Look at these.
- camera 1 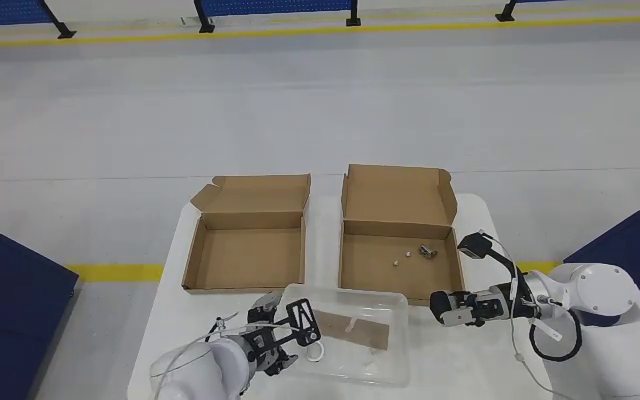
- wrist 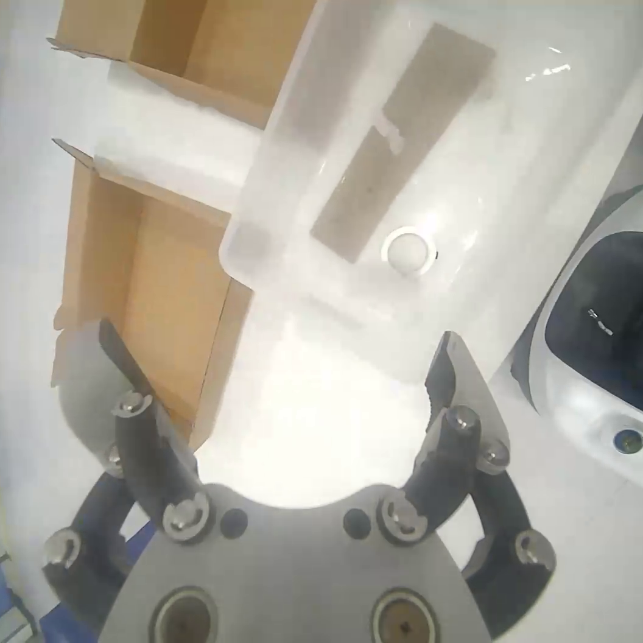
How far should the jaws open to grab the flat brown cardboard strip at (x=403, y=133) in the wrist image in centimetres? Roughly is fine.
6 cm
